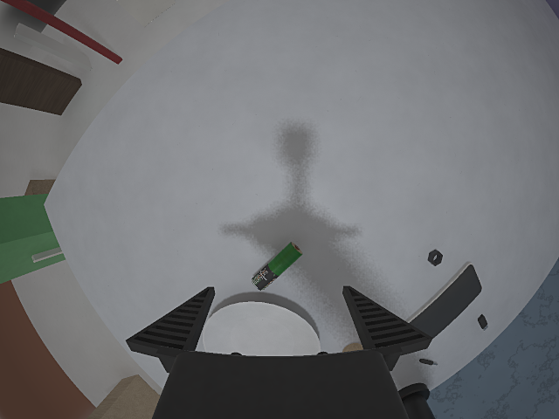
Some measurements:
What's the distance from my viewpoint to pixel (x=419, y=312) (cm)? Round it. 27 centimetres
Depth of the nut @ (x=437, y=259) from the viewer (cm)? Round it. 26 centimetres
Judging from the image, how far is the plate @ (x=259, y=332) from the plug @ (x=427, y=361) (cm)? Round it. 30 centimetres
What's farther from the viewpoint: pixel (x=125, y=380) or the battery @ (x=277, y=266)? pixel (x=125, y=380)
depth from camera for the plate @ (x=259, y=332)
I need it in cm. Round it. 29 centimetres
